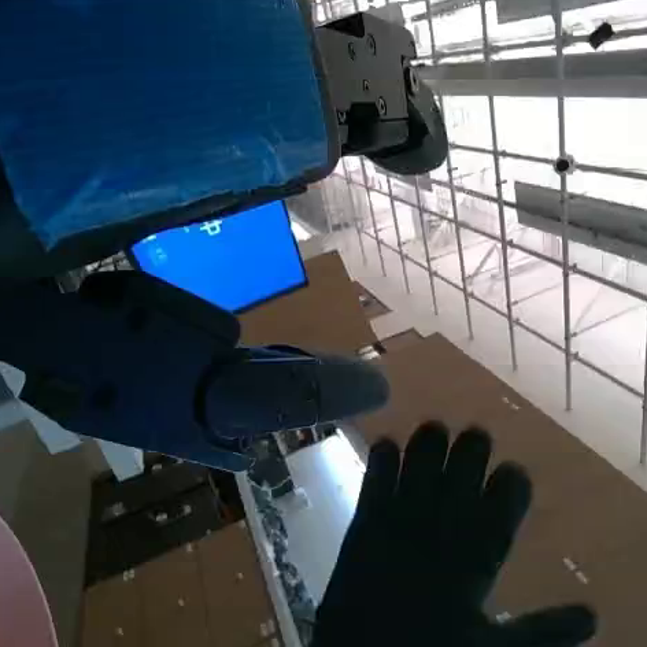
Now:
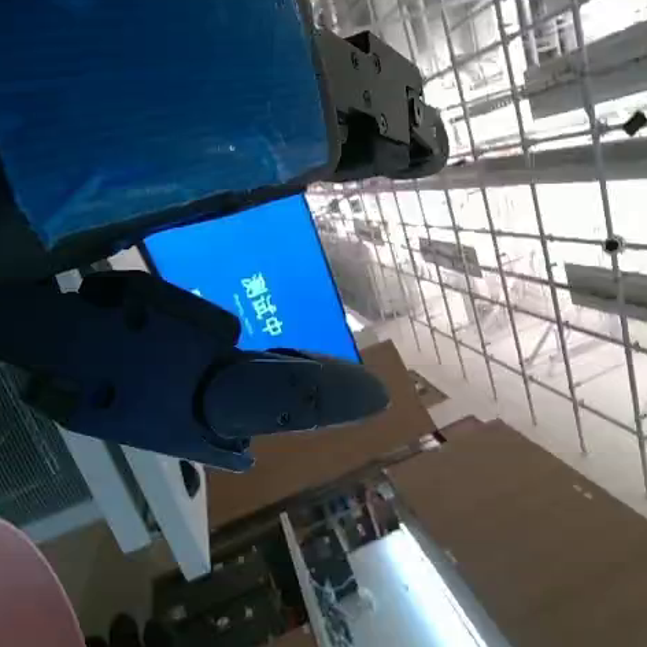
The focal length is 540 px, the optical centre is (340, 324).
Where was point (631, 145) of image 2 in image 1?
[593, 60]
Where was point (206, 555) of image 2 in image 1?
[139, 457]
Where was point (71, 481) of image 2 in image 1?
out of view
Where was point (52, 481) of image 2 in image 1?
out of view
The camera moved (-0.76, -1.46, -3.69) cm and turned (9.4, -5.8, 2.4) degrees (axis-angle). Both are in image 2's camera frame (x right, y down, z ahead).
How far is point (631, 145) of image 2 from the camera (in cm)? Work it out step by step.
Match in image 1: (593, 60)
Lens distortion: small
With the camera's turn undone = (593, 60) rotated by (-9.4, 5.8, -2.4) degrees = (634, 141)
Shift in y = 141 - 145 = -4 px, too small to triangulate
Depth ≈ 260.8 cm
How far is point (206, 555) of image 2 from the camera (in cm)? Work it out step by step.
Match in image 1: (139, 457)
Lens distortion: small
With the camera's turn undone = (139, 457) rotated by (-9.4, 5.8, -2.4) degrees = (198, 557)
Shift in x = 198 - 206 = -8 px, too small to triangulate
Depth ≈ 104.5 cm
